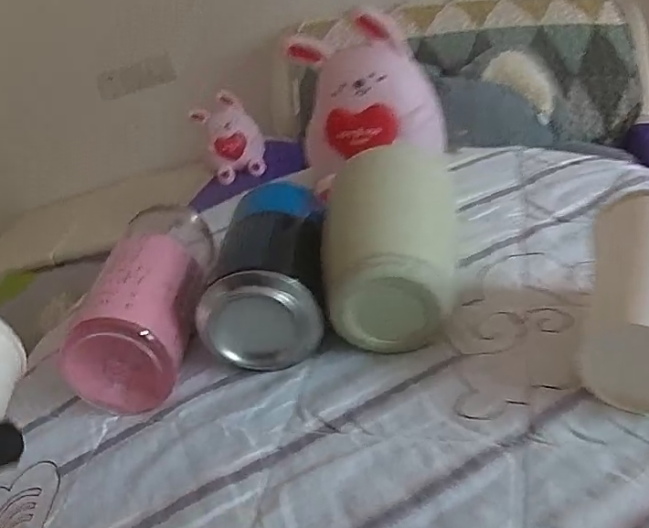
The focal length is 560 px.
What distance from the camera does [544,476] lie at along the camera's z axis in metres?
0.190

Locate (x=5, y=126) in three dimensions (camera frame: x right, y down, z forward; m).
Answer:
(-1.003, -0.499, 1.562)

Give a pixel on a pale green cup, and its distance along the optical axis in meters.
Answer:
(390, 252), 0.254 meters

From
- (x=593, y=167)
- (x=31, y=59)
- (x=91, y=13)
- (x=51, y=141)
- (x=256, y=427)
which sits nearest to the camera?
(x=256, y=427)

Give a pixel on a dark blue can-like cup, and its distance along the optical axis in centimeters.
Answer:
(267,288), 26.6 centimeters

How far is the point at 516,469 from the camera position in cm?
19.6

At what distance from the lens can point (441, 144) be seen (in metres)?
0.447

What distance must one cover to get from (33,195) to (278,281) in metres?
1.724

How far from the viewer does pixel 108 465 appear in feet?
0.836

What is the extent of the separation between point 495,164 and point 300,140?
0.713m

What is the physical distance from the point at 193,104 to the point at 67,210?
50.4cm

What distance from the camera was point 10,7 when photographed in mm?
1331

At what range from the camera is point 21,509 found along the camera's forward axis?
24.4 centimetres

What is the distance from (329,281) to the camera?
0.889ft

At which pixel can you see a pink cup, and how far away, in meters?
(134,325), 0.266 meters

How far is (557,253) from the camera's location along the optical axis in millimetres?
318

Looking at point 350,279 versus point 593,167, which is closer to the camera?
point 350,279

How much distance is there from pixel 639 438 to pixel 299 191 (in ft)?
0.769

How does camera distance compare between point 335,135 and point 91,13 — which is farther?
point 91,13

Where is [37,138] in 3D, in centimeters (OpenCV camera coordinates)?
(-87.4, -43.6, 156.3)
